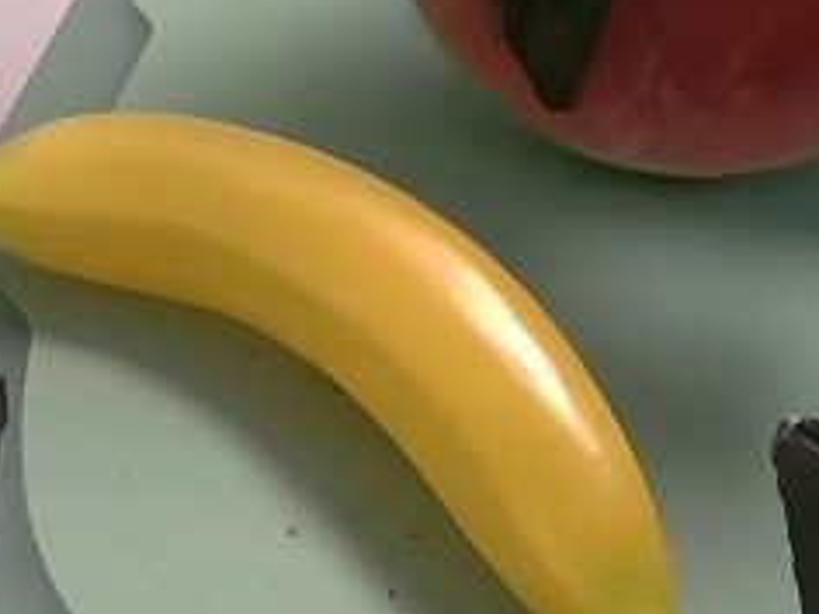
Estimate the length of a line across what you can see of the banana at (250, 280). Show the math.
Real size ≈ 14.1 cm
Edges: (17, 137), (662, 533)
Apparent size = sqrt((662 - 17)^2 + (533 - 137)^2) = 757 px
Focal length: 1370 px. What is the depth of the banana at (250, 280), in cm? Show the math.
Depth = focal length * real size / apparent size = 1370 * 14.1 / 757 = 25.5 cm
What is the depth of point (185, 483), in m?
0.247
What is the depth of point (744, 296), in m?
0.286
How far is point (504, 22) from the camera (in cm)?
27.7
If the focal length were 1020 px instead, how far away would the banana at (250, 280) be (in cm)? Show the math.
Depth = focal length * real size / apparent size = 1020 * 14.1 / 757 = 19.0 cm
